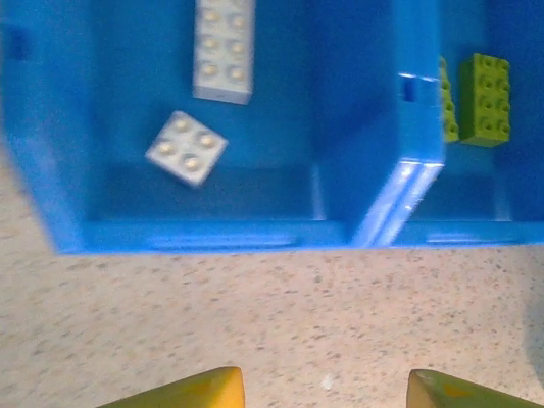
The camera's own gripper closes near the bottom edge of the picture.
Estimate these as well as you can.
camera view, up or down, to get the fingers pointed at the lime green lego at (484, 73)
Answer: Up
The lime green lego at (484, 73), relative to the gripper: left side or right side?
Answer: Right
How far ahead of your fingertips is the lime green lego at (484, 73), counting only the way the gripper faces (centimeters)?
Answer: Approximately 25.4 cm
